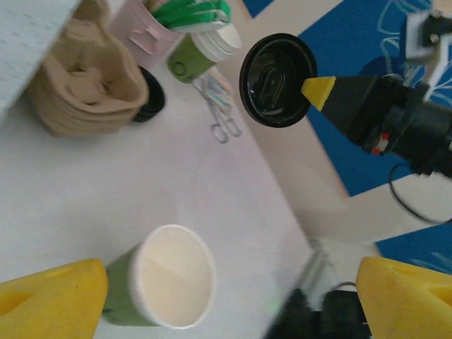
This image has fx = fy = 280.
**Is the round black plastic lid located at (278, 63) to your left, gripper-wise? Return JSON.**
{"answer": false}

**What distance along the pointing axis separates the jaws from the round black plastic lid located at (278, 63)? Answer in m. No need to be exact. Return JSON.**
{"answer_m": 0.24}

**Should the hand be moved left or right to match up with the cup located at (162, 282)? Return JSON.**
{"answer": "left"}

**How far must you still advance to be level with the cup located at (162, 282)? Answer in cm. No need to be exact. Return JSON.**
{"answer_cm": 11}

